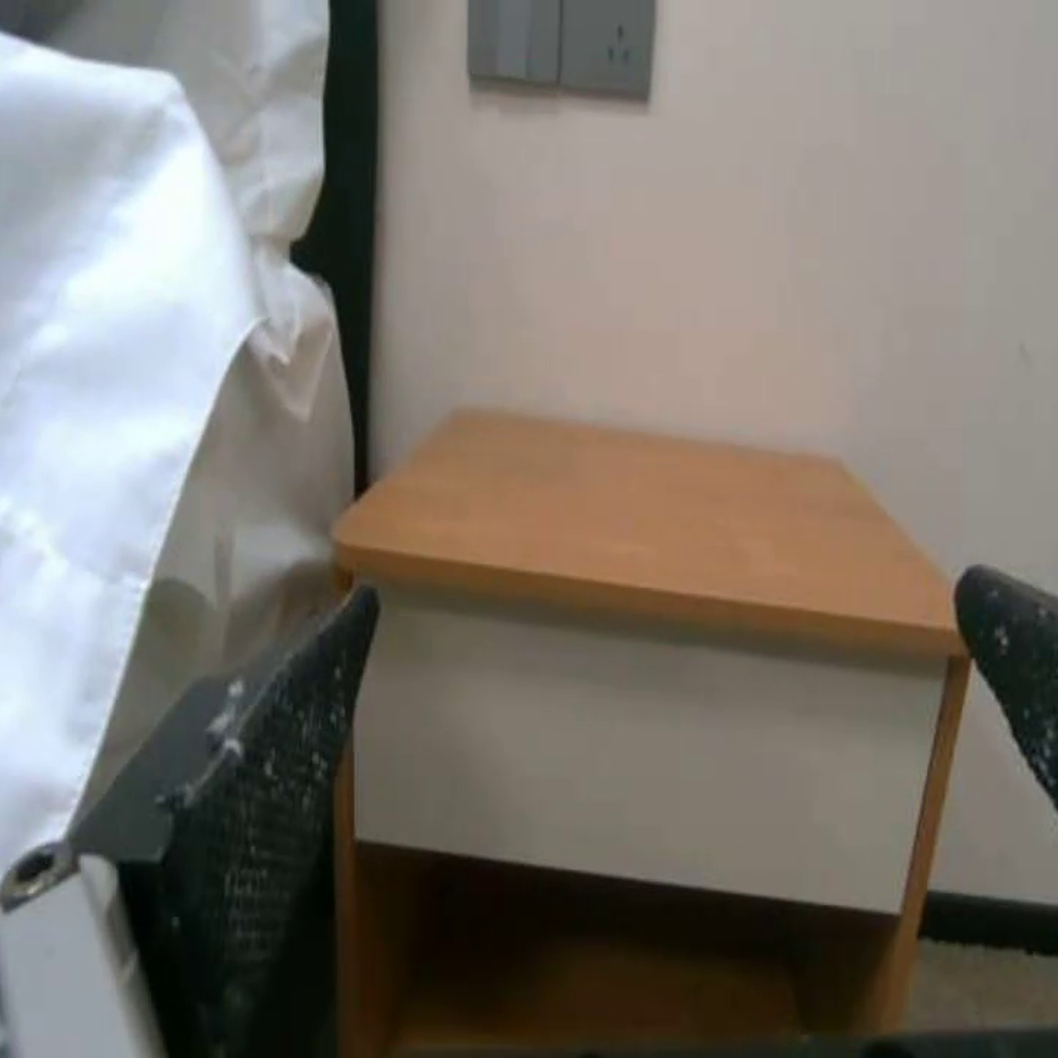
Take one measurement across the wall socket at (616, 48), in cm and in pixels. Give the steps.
Actual size ~ 8.5 cm
Opposite edges: (561, 47), (652, 49)
Size in the image = sqrt((652 - 561)**2 + (49 - 47)**2) = 91 px
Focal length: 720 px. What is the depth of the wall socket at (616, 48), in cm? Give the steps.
Distance = focal length * actual size / size in the image = 720 * 8.5 / 91 = 67.3 cm
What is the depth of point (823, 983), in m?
0.617
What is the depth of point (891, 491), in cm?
75.7
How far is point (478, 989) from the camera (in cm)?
65.9
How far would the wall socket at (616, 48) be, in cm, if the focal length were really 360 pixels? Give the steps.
Distance = focal length * actual size / size in the image = 360 * 8.5 / 91 = 33.6 cm
